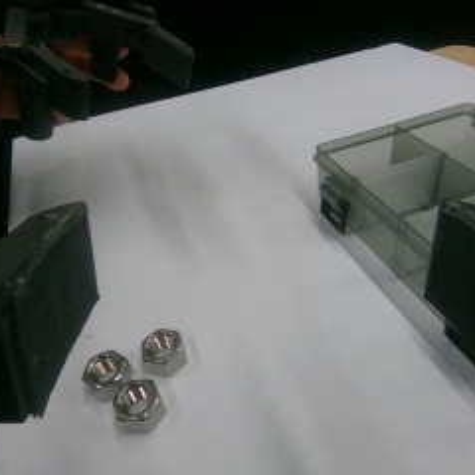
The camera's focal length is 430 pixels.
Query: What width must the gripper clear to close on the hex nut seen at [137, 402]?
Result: 0.9 inches
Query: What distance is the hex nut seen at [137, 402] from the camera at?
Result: 8.1 inches
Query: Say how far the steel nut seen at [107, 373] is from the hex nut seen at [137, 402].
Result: 1.0 inches
